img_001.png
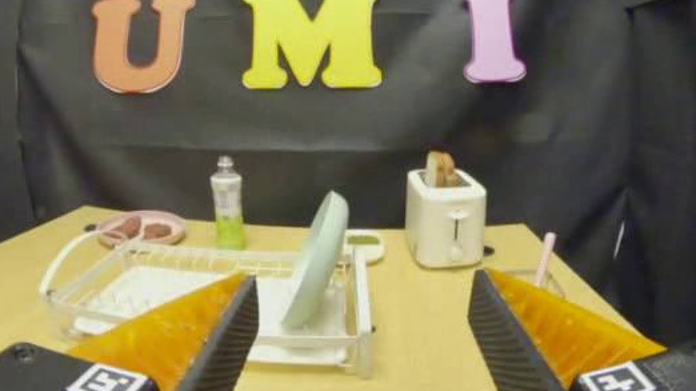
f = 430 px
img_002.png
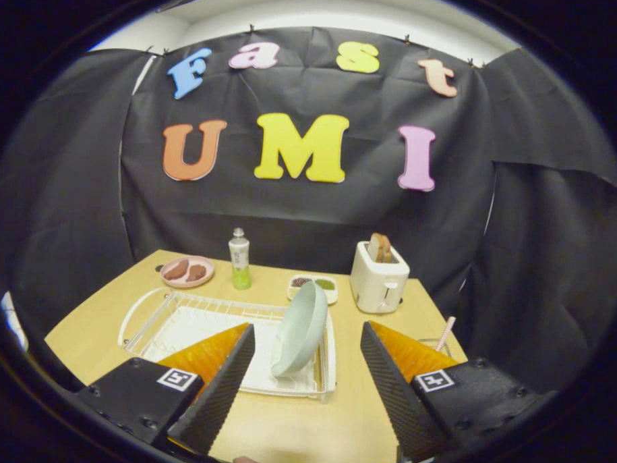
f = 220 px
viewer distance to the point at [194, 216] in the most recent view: 851 millimetres
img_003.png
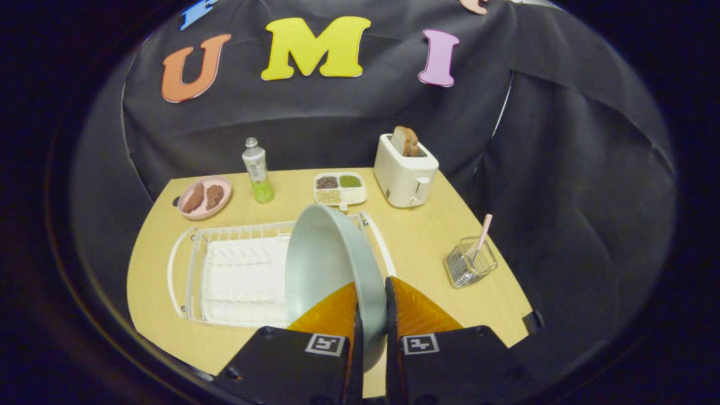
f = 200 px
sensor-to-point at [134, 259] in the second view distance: 917 millimetres
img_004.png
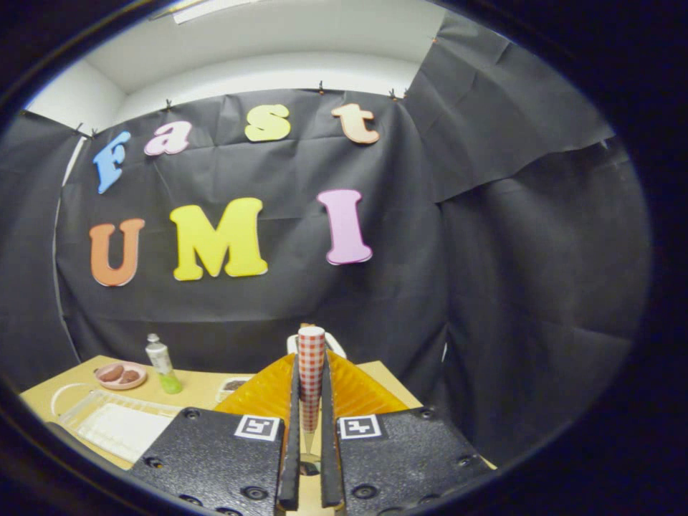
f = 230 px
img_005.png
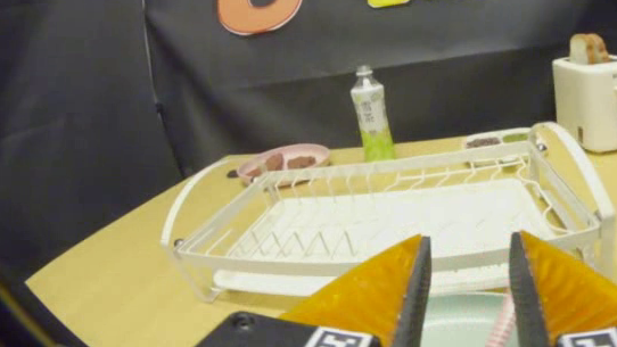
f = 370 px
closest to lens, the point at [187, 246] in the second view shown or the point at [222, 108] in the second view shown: The point at [222, 108] in the second view shown
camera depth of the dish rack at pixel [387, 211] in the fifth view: 508 millimetres
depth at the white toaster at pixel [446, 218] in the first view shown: 741 millimetres
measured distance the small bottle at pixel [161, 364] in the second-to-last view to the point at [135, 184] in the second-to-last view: 812 millimetres
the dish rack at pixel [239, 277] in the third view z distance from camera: 371 millimetres
